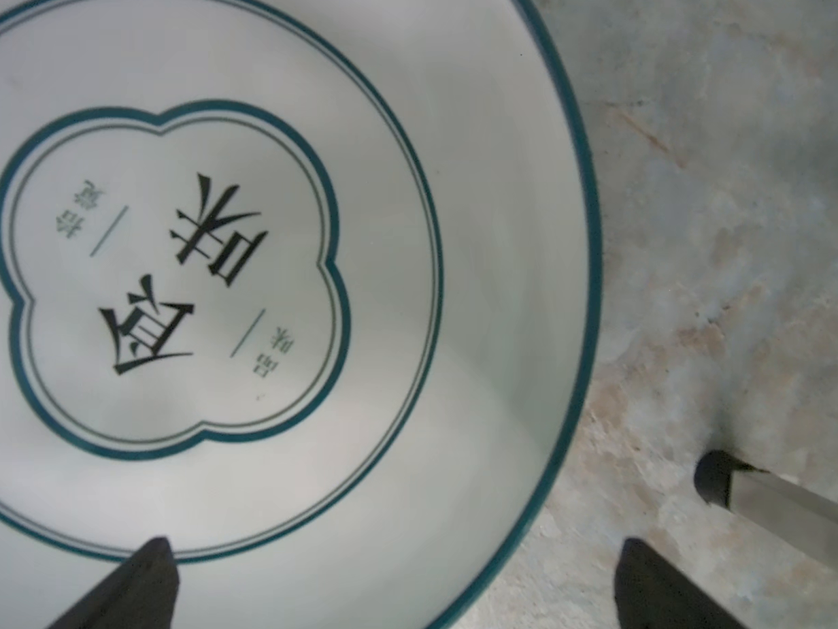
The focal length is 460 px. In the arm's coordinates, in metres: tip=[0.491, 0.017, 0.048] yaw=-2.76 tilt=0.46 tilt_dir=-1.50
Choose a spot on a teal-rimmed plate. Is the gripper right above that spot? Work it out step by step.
Teal-rimmed plate: at (246, 54)
Spot straight below the gripper: (374, 491)
Offset right in the picture ≈ -0.032 m
Offset up in the picture ≈ 0.108 m
Picture right, in the arm's axes = (cos(yaw), sin(yaw)) = (cos(-2.76), sin(-2.76)) = (-0.928, -0.372)
Picture up, in the arm's axes = (-sin(yaw), cos(yaw)) = (0.372, -0.928)
Move = offset right × picture right + offset up × picture up = -0.032 × (-0.928, -0.372) + 0.108 × (0.372, -0.928) = (0.070, -0.088) m
Goal = tip + move = (0.491, 0.017) + (0.070, -0.088) = (0.561, -0.071) m
Distance to move = √(0.070² + (-0.088)²) = 0.112 m
Lined up (within 0.02 m)? 0.112 ≥ 0.02, so no
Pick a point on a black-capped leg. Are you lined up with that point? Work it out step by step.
Black-capped leg: at (715, 478)
Spot straight below the gripper: (374, 491)
Offset right in the picture ≈ 0.108 m
Offset up in the picture ≈ -0.003 m
Picture right, in the arm's axes = (cos(yaw), sin(yaw)) = (cos(-2.76), sin(-2.76)) = (-0.928, -0.372)
Picture up, in the arm's axes = (-sin(yaw), cos(yaw)) = (0.372, -0.928)
Move = offset right × picture right + offset up × picture up = 0.108 × (-0.928, -0.372) + (-0.003) × (0.372, -0.928) = (-0.101, -0.037) m
Goal = tip + move = (0.491, 0.017) + (-0.101, -0.037) = (0.390, -0.020) m
Distance to move = √((-0.101)² + (-0.037)²) = 0.108 m
Lined up (within 0.02 m)? 0.108 ≥ 0.02, so no
